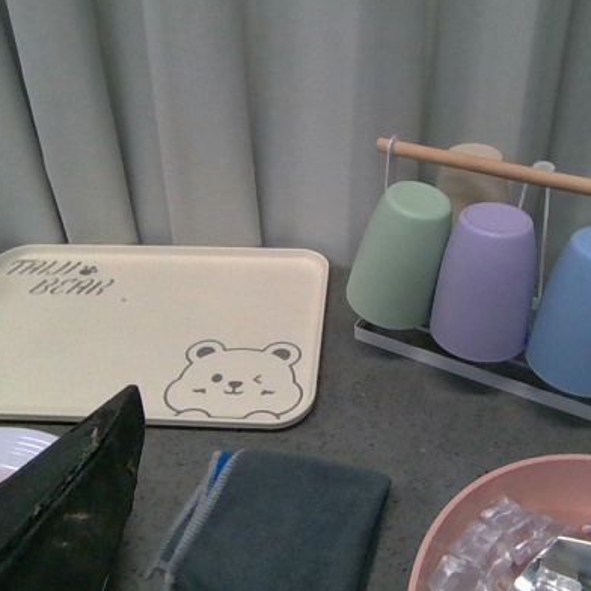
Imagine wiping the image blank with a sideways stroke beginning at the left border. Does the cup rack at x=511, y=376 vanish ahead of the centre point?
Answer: no
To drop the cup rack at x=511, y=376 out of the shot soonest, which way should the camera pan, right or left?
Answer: left
